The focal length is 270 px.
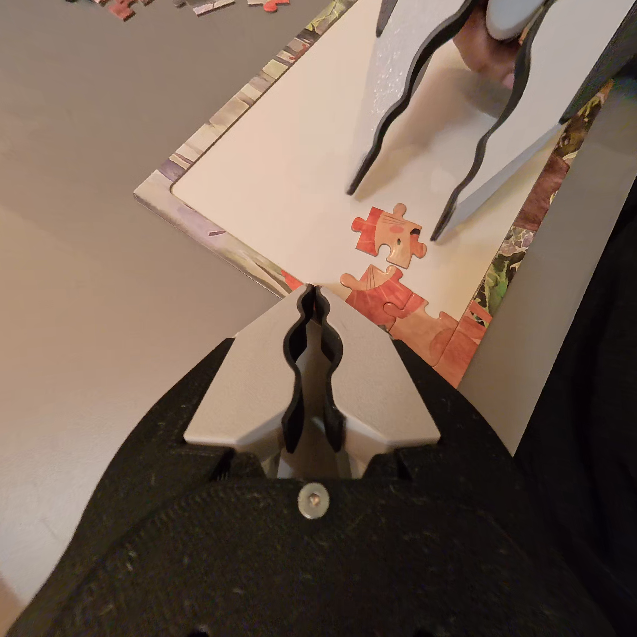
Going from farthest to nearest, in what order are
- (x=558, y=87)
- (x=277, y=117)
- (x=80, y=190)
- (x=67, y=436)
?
(x=277, y=117) > (x=80, y=190) > (x=67, y=436) > (x=558, y=87)

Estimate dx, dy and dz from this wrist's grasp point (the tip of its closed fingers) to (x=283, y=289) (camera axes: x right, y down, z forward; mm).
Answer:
(-21, -2, 2)

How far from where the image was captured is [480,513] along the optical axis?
0.05 metres

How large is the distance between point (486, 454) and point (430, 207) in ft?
0.52

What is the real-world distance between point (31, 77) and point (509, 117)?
278 millimetres

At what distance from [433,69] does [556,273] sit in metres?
0.18

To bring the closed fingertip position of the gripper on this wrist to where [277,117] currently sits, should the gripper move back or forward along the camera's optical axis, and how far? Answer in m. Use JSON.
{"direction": "forward", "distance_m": 0.028}

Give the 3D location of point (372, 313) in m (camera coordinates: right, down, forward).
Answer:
(0.031, -0.003, 0.156)

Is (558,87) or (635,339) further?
(635,339)

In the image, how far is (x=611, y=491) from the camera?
0.13 m

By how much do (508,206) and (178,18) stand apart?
0.879 ft

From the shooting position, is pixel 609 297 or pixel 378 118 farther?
pixel 609 297

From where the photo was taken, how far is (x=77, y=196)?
0.510 ft

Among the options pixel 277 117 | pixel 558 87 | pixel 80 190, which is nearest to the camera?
pixel 558 87

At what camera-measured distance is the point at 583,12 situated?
0.10 meters

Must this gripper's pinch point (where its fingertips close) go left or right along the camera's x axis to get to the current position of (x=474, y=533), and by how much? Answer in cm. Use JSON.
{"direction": "right", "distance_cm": 2.7}

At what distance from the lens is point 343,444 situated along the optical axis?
0.08m

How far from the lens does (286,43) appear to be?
19.5 cm

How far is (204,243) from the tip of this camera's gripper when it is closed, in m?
0.07

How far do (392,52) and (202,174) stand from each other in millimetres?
119

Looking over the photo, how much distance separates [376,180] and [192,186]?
116 mm

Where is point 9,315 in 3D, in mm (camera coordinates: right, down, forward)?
(-160, -2, 138)

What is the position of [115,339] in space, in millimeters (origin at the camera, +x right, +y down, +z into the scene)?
(-107, 11, 140)

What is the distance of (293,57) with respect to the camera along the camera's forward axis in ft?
0.63

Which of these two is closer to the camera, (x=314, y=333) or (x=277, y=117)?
(x=314, y=333)

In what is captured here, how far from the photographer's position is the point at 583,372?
15.2 centimetres

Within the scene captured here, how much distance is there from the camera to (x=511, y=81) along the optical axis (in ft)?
0.51
